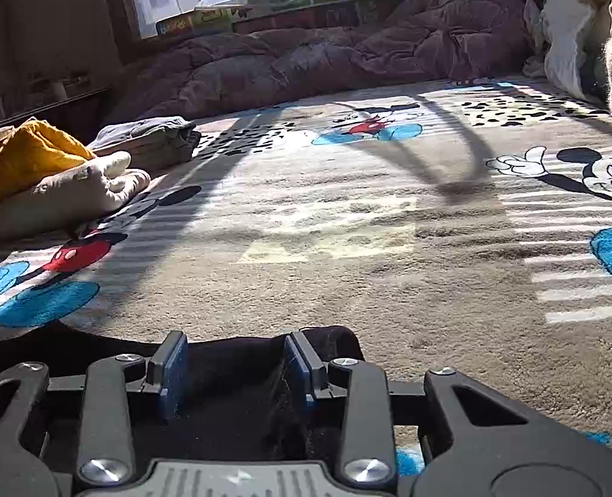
If you stretched a string from the spot at (3, 238) straight to the spot at (417, 356), how long would it be?
0.582 m

Point to any blanket. If something is missing from the image, reply not visible.
(361, 214)

What is the distance between the camera and the spot at (215, 11)?
1.602 m

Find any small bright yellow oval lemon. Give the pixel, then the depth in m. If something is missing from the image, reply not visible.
not visible

